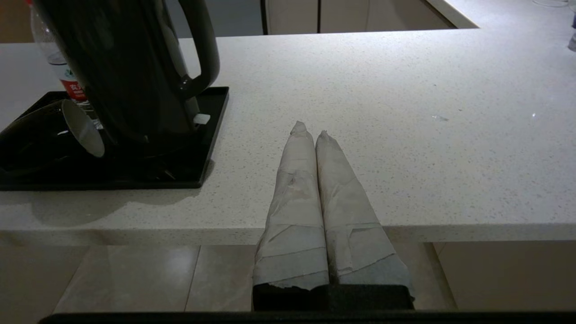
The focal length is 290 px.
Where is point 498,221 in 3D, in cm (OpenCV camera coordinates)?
(24.3, 6.7, 33.6)

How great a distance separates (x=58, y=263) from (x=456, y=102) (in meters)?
1.407

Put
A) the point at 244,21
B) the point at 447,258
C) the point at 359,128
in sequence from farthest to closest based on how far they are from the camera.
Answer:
the point at 244,21
the point at 447,258
the point at 359,128

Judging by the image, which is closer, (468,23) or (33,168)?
(33,168)

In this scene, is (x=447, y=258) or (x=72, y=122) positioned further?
(x=447, y=258)

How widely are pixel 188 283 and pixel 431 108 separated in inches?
41.21

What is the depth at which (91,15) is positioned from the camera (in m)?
0.289

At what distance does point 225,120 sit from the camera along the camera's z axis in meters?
0.487

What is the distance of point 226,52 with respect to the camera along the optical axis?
2.229 feet

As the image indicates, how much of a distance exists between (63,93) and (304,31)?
1.524m

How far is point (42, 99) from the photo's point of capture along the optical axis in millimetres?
534

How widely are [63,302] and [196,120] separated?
3.749ft

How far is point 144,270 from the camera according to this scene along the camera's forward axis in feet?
3.784

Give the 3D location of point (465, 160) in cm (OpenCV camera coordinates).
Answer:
(24.4, -0.5, 40.2)

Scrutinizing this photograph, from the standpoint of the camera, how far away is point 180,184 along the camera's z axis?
0.376 metres

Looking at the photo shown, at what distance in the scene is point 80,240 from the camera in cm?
35.7

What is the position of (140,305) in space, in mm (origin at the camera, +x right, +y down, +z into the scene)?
(-555, 527, 1071)

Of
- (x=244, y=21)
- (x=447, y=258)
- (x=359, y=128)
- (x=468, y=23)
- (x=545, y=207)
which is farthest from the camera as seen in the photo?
(x=244, y=21)

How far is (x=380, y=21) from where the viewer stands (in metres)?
1.618

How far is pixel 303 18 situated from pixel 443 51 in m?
1.310

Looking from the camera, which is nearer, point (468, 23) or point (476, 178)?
point (476, 178)

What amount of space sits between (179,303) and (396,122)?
1020mm

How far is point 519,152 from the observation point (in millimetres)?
409
